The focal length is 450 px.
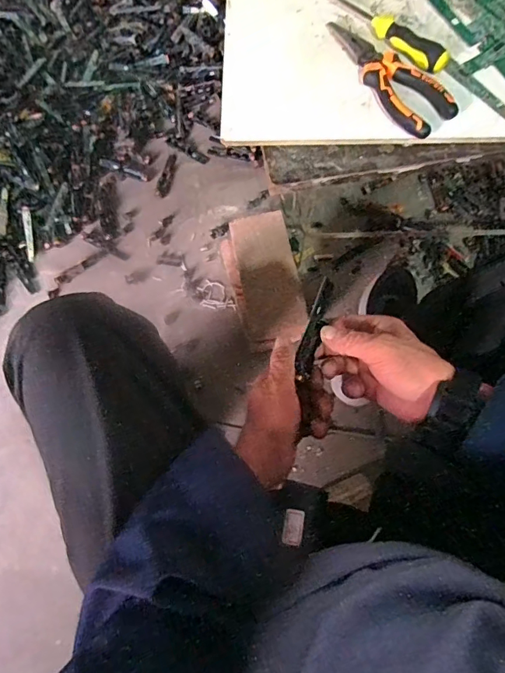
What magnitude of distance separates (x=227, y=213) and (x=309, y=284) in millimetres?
217

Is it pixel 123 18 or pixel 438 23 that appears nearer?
pixel 438 23

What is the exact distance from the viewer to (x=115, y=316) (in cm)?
39.1

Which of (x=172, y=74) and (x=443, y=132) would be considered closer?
(x=443, y=132)

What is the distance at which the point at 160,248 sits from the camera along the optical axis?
0.878 m

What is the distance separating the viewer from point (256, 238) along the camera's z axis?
0.778 m

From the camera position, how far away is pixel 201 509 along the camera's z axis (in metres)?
0.337

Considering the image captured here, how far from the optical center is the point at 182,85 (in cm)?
92.5

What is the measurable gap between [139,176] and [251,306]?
379 millimetres

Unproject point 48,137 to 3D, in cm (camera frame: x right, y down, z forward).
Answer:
(-39.7, -38.6, 87.0)

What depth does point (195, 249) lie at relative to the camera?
875 millimetres

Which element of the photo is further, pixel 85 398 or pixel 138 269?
pixel 138 269

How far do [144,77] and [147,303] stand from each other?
472mm

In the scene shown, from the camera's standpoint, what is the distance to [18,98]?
842 millimetres

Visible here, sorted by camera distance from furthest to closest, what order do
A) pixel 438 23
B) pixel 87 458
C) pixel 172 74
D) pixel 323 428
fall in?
pixel 172 74, pixel 438 23, pixel 323 428, pixel 87 458

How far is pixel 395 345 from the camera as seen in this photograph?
1.177 ft

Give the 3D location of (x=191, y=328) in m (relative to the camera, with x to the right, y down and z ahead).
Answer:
(-0.113, -0.016, 0.832)

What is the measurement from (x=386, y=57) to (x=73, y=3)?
86.0 cm

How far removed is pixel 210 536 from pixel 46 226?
75.3 centimetres

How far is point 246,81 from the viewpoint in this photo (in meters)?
0.450

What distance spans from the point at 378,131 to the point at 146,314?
21.63 inches

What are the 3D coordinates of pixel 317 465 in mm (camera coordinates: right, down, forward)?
(112, 223, 774)

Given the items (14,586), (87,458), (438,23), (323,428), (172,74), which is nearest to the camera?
(87,458)
